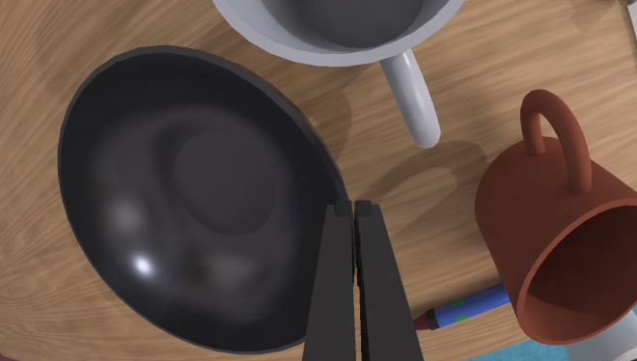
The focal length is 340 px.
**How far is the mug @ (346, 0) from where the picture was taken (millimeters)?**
Approximately 149 millimeters.

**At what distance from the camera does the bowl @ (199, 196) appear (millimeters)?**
Approximately 209 millimeters.

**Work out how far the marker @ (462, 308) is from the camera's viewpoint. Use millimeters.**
Approximately 199 millimeters.

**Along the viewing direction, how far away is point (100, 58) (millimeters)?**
Approximately 189 millimeters.

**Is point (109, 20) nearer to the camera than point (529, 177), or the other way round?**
Point (529, 177).

